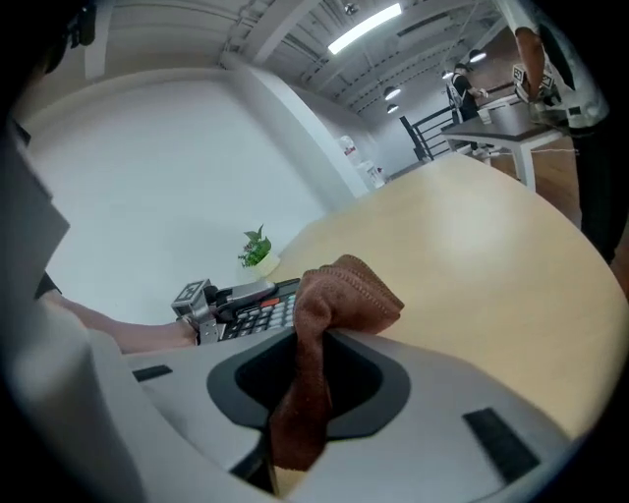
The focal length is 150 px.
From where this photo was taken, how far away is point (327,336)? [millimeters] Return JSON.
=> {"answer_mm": 93}
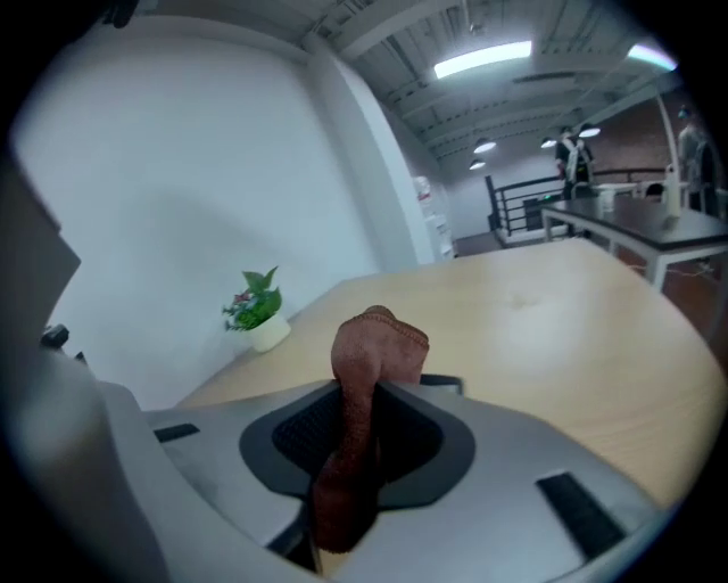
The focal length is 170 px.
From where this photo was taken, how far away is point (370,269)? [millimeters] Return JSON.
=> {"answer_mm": 1146}
